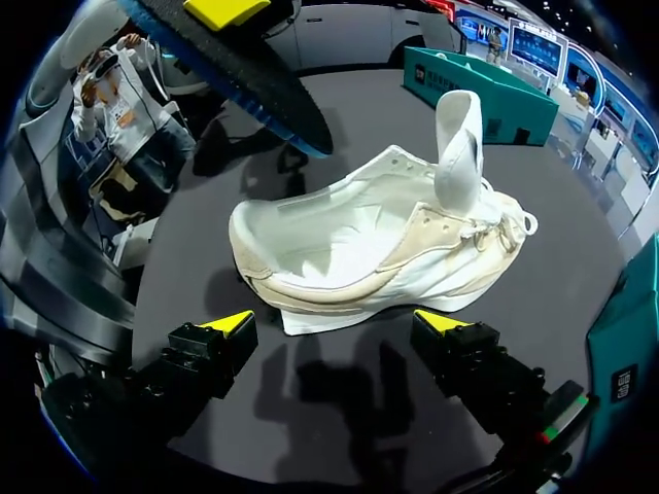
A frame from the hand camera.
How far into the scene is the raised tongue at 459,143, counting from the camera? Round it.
About 3 inches.
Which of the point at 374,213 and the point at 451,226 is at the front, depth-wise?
The point at 451,226.
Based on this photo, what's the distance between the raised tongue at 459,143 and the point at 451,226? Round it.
About 2 inches.
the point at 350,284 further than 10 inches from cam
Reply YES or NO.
NO.
